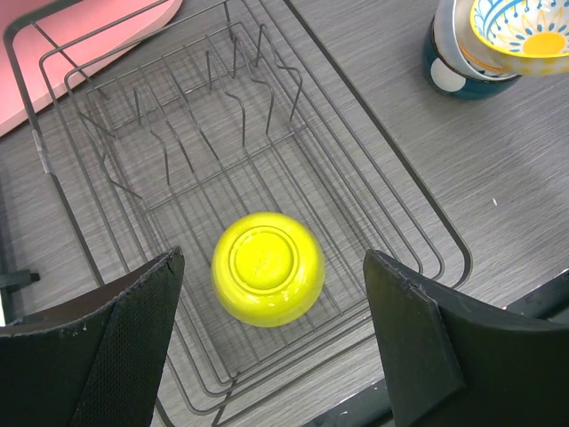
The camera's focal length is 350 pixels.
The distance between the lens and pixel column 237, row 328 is 35cm.
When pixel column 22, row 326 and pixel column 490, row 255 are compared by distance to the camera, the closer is pixel column 22, row 326.
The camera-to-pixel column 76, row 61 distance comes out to 42cm.
